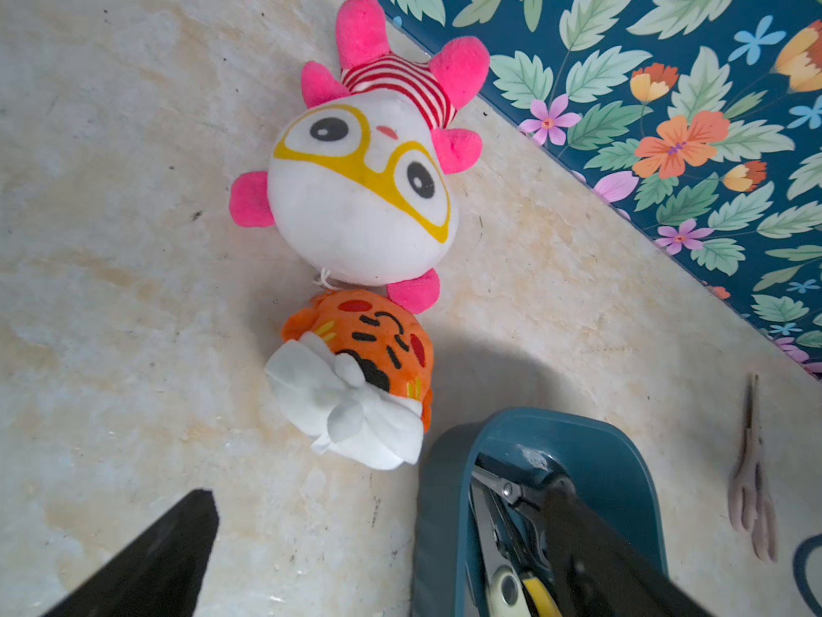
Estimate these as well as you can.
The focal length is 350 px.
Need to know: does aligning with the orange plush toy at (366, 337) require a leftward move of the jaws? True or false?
true

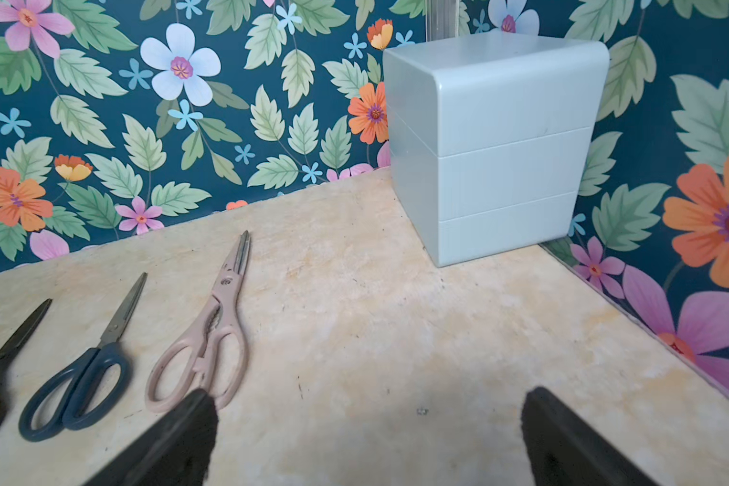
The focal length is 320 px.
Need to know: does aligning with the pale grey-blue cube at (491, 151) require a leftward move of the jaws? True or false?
false

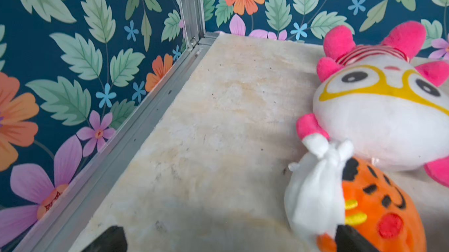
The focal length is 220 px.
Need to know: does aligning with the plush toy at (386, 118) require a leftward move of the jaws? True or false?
false

